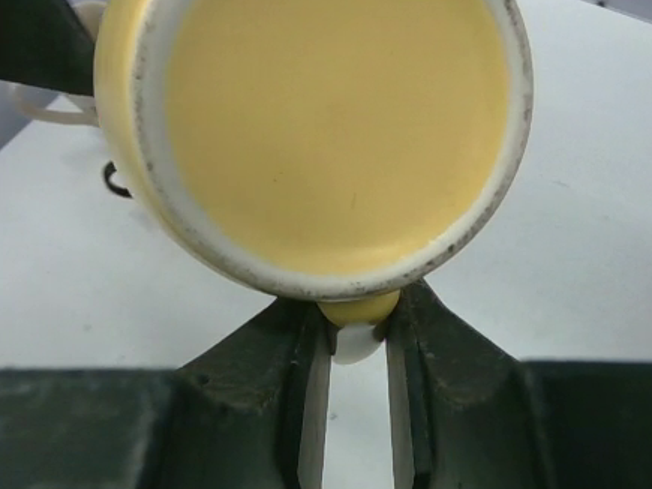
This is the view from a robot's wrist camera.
the surface at [562, 288] camera range: 458mm
the surface at [269, 359] depth estimate: 86mm
depth order the surface at [152, 309] vs the surface at [117, 458] - farther: the surface at [152, 309]
3D dist the surface at [269, 359] to the surface at [117, 458]: 54mm
